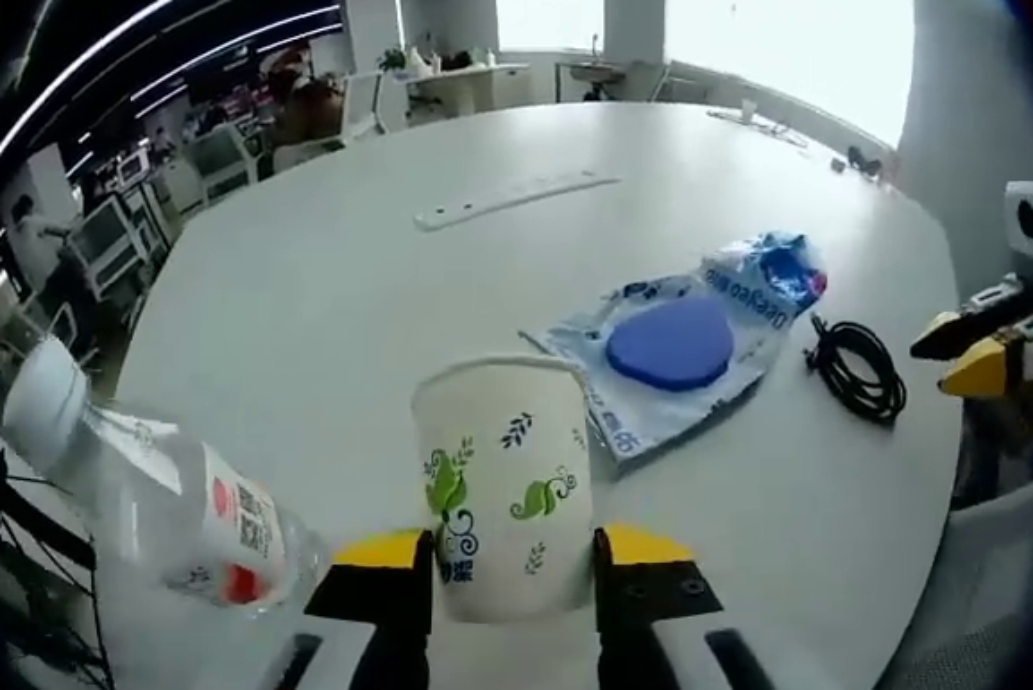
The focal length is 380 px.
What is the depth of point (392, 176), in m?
0.529
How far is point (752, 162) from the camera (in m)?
0.610
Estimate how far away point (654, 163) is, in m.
0.533
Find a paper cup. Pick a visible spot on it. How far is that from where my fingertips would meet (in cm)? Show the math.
Where the fingertips would meet: pixel (507, 511), depth ≈ 12.4 cm
Paper cup: pixel (500, 422), depth ≈ 10.4 cm
Ahead = object depth − fingertip depth = 10.4 − 12.4 = -2.0 cm
Right of the fingertips ≈ -0.1 cm
Down from the fingertips ≈ -3.5 cm
Total distance = √(ahead² + right² + down²) = √((-2.0)² + (-0.1)² + (-3.5)²) = 4.0 cm
